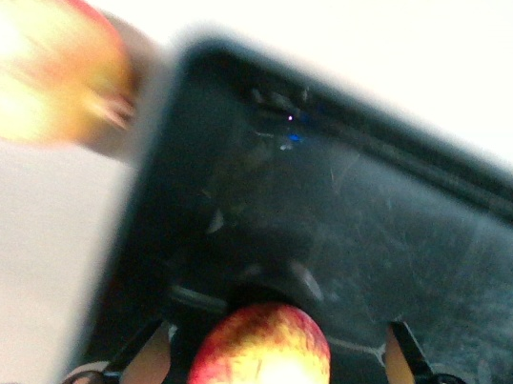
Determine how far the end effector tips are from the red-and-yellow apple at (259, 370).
1.4 centimetres
